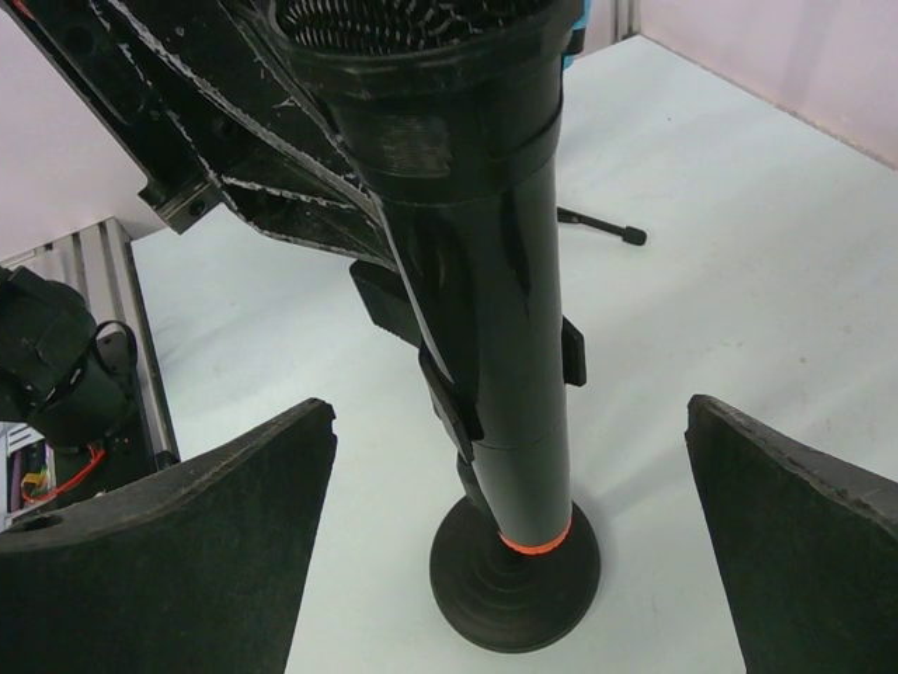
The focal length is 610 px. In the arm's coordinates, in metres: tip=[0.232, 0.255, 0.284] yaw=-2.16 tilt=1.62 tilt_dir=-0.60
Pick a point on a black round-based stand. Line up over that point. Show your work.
Black round-based stand: at (512, 596)
Going straight down, the gripper lands at: (509, 408)
Offset right in the picture ≈ -0.028 m
Offset up in the picture ≈ 0.046 m (as if seen from straight overhead; perspective puts the point's pixel below the landing spot)
Picture right, in the arm's axes = (cos(yaw), sin(yaw)) = (cos(-2.16), sin(-2.16)) = (-0.556, -0.831)
Picture up, in the arm's axes = (-sin(yaw), cos(yaw)) = (0.831, -0.556)
Move = offset right × picture right + offset up × picture up = -0.028 × (-0.556, -0.831) + 0.046 × (0.831, -0.556) = (0.054, -0.002) m
New position = tip + move = (0.232, 0.255) + (0.054, -0.002) = (0.286, 0.253) m
Distance to move = √(0.054² + (-0.002)²) = 0.054 m
Lined up already (within 0.02 m)? 0.054 ≥ 0.02, so no
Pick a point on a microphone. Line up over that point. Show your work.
Microphone: at (425, 76)
Going straight down, the gripper lands at: (509, 408)
Offset right in the picture ≈ -0.004 m
Offset up in the picture ≈ 0.004 m
Picture right, in the arm's axes = (cos(yaw), sin(yaw)) = (cos(-2.16), sin(-2.16)) = (-0.556, -0.831)
Picture up, in the arm's axes = (-sin(yaw), cos(yaw)) = (0.831, -0.556)
Move = offset right × picture right + offset up × picture up = -0.004 × (-0.556, -0.831) + 0.004 × (0.831, -0.556) = (0.006, 0.001) m
New position = tip + move = (0.232, 0.255) + (0.006, 0.001) = (0.238, 0.256) m
Distance to move = √(0.006² + 0.001²) = 0.006 m
Lined up already (within 0.02 m)? 0.006 < 0.02, so yes
